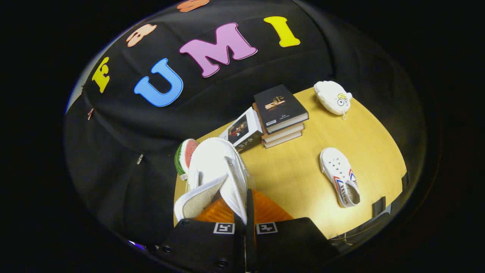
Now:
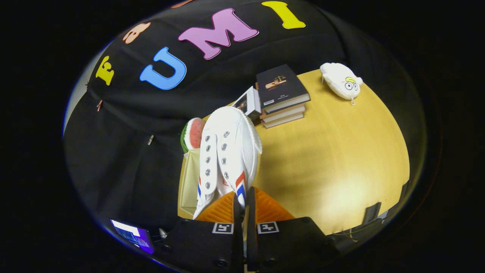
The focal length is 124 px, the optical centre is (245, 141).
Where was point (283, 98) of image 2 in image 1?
[284, 117]
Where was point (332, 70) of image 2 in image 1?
[325, 88]
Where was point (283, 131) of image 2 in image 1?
[283, 150]
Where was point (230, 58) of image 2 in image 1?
[228, 76]
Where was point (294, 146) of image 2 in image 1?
[296, 163]
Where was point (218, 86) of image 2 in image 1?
[213, 106]
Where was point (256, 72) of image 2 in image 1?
[253, 92]
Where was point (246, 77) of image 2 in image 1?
[243, 96]
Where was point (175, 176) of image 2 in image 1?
[166, 198]
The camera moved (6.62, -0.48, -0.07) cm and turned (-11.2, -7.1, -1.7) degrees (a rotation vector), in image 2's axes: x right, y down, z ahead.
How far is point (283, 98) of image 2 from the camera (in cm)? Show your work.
In image 1: (284, 117)
Lens distortion: too large to triangulate
Estimated depth ≈ 37.0 cm
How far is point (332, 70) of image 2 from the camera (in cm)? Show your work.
In image 1: (325, 88)
Lens distortion: too large to triangulate
Estimated depth ≈ 30.5 cm
